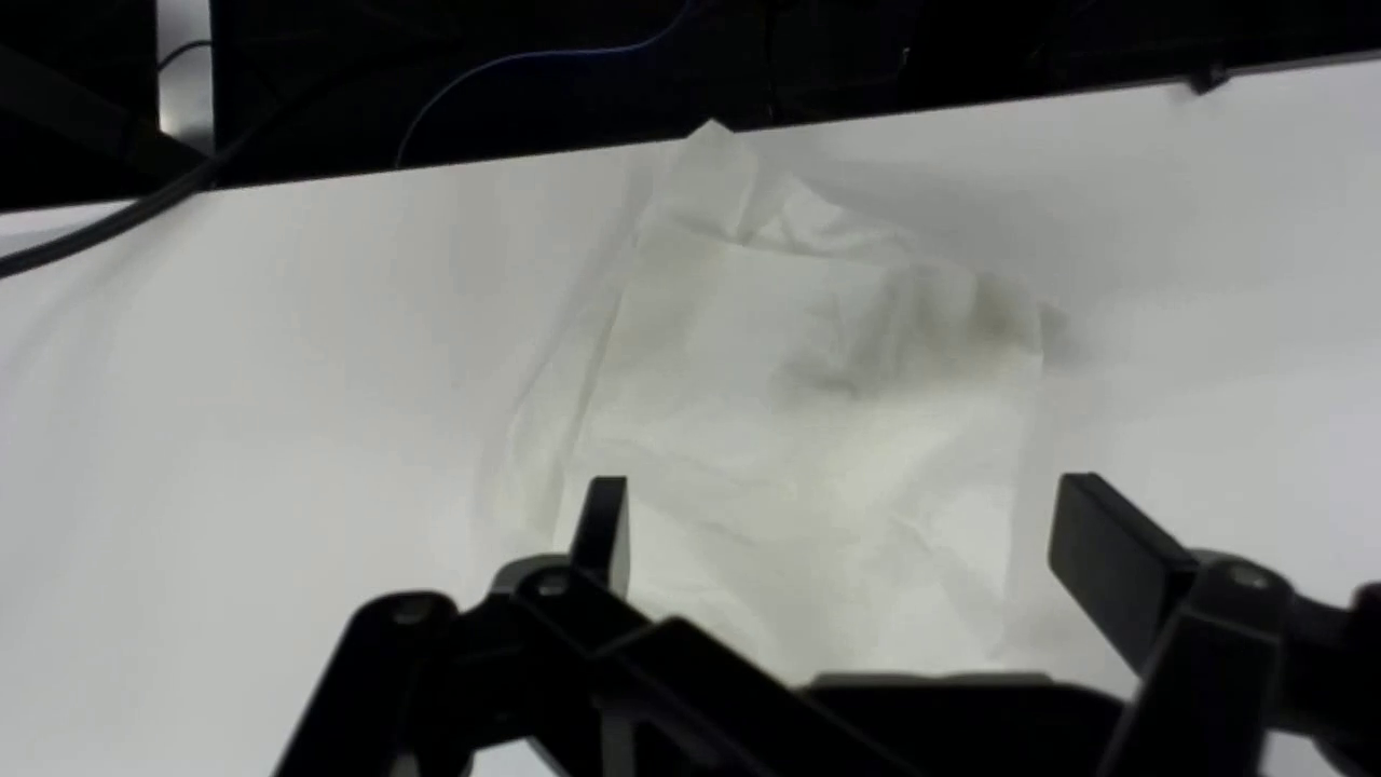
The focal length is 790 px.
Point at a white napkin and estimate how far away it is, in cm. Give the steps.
Location: (793, 373)
Opposite edges: (582, 313), (1008, 544)
Size in the image = √((1008 − 582)² + (544 − 313)²) = 485 px
True size ≈ 13.0 cm
Depth = focal length × true size ÷ size in the image = 790 × 13.0 ÷ 485 = 21.2 cm
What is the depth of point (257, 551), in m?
0.232
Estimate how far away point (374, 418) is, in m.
0.229
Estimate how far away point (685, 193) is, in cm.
22.0
